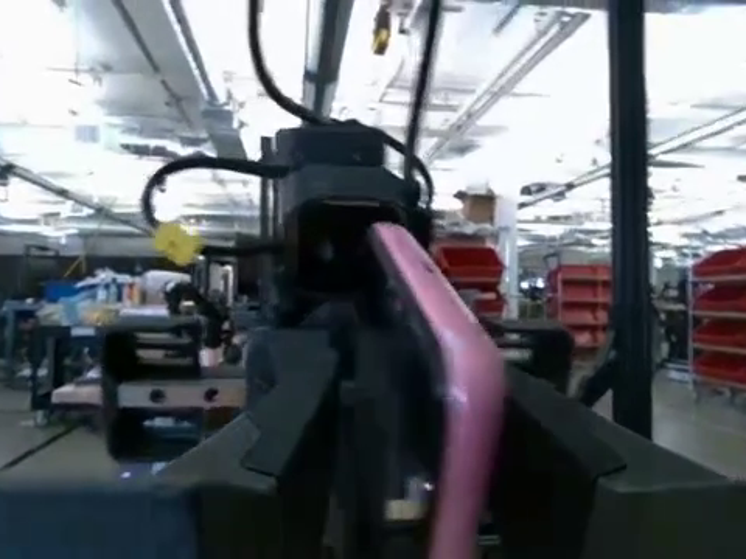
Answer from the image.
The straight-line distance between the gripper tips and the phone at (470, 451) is 26 millimetres.
